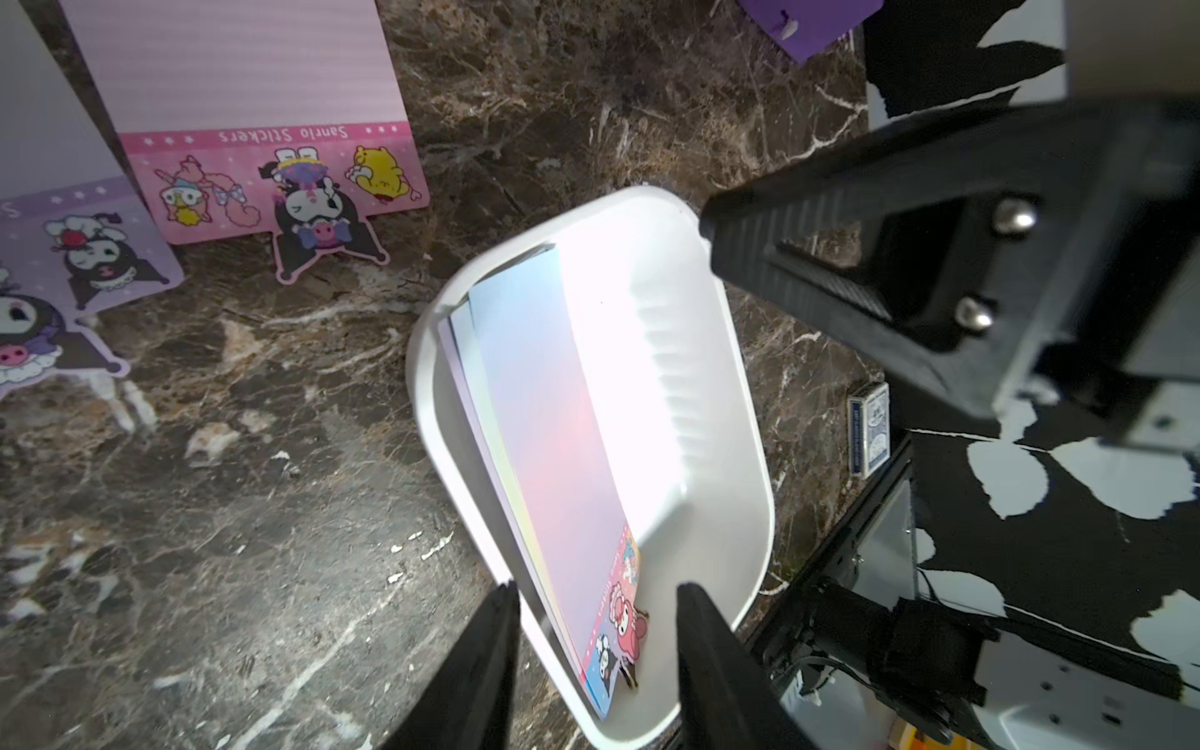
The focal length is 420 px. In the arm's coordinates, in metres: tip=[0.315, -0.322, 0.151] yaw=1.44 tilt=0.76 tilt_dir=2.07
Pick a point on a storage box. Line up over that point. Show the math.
Storage box: at (660, 355)
Going straight down, the gripper lands at: (473, 508)
Offset right in the picture ≈ 0.144 m
Offset up in the picture ≈ 0.047 m
Picture right, in the arm's axes = (cos(yaw), sin(yaw)) = (cos(1.44), sin(1.44)) = (0.130, 0.991)
Picture up, in the arm's axes = (-sin(yaw), cos(yaw)) = (-0.991, 0.130)
Move = offset right * picture right + offset up * picture up = 0.144 * (0.130, 0.991) + 0.047 * (-0.991, 0.130) = (-0.028, 0.149) m
Goal = tip + move = (0.315, -0.322) + (-0.028, 0.149) = (0.287, -0.173) m
Distance to move = sqrt((-0.028)^2 + 0.149^2) = 0.152 m
Lined up already (within 0.02 m)? 0.152 >= 0.02, so no
